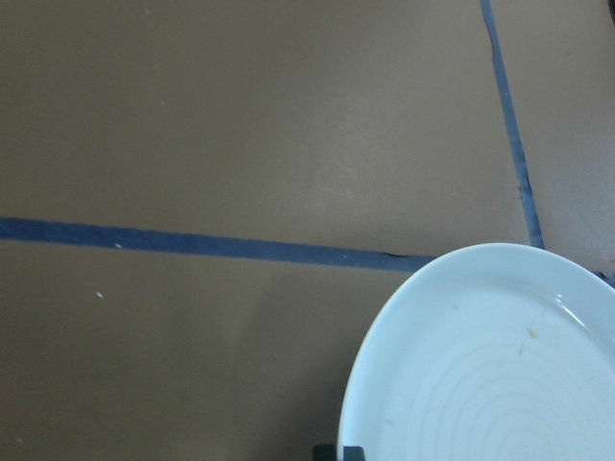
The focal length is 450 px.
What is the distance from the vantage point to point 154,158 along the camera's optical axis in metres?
0.214

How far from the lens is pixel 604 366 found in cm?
23.3

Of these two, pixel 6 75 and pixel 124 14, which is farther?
pixel 124 14

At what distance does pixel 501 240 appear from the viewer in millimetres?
266

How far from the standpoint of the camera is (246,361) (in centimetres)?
19.6

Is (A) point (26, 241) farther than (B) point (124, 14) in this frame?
No

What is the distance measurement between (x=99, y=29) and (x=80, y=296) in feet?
0.456

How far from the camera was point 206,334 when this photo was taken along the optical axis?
19.4 cm

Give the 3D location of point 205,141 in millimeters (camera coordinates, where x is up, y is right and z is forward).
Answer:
(46, -52, 226)

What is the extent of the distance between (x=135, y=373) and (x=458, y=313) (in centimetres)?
14.3

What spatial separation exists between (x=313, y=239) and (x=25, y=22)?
177 mm

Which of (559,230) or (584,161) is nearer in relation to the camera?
(559,230)

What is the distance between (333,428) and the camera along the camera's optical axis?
0.654 ft

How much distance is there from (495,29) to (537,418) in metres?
0.271

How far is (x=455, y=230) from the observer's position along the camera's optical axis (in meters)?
0.258

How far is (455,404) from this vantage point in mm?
198

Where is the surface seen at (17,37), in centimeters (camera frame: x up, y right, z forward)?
(9.4, -14.0, 21.4)

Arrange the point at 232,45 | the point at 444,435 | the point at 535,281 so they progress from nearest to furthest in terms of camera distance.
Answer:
the point at 444,435, the point at 535,281, the point at 232,45

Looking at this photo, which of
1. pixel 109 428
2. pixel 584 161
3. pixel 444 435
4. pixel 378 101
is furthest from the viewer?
pixel 584 161

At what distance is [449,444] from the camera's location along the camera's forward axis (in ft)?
0.632

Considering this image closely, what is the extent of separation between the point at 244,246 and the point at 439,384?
0.356ft

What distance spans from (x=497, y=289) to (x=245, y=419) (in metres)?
0.131

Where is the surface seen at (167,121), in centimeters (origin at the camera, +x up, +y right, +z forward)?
(5.6, -7.0, 22.3)
